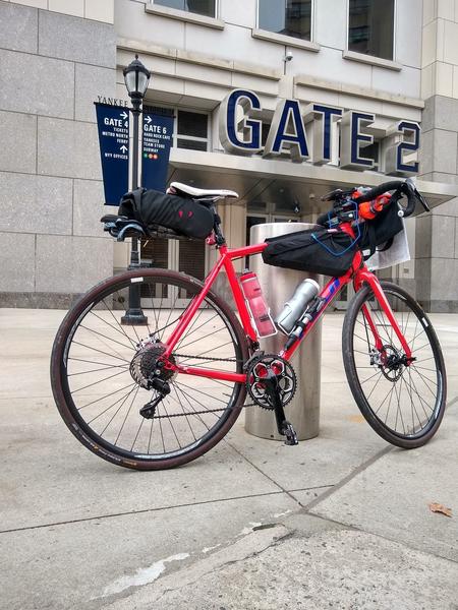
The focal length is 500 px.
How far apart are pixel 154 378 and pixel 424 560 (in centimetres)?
143

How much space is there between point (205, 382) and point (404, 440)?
6.74ft

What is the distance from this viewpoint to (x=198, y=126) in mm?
15570

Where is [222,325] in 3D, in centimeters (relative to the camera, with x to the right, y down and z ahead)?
(-4, 12, 297)

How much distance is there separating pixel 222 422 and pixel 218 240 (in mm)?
978

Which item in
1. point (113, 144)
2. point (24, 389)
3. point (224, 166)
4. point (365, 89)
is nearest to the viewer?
point (24, 389)

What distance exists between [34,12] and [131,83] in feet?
17.6

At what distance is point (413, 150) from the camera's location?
1555 centimetres

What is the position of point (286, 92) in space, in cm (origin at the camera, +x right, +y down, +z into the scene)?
(177, -658, 1557)

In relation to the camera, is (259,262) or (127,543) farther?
(259,262)

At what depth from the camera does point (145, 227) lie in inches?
101

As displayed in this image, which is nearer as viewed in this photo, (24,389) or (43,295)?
(24,389)

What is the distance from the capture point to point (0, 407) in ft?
12.1

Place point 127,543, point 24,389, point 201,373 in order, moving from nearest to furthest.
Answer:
point 127,543 < point 201,373 < point 24,389

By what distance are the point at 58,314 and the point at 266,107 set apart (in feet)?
29.2

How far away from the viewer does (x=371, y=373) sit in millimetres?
5324

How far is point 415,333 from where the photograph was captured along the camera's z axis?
349cm

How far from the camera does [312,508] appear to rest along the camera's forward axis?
2.21m

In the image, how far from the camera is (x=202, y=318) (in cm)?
282

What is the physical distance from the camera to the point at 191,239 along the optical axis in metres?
2.66

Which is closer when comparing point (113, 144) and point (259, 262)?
point (259, 262)

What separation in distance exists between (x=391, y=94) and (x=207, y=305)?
54.9ft

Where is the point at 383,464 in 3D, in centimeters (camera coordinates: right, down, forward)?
(84, 87, 277)
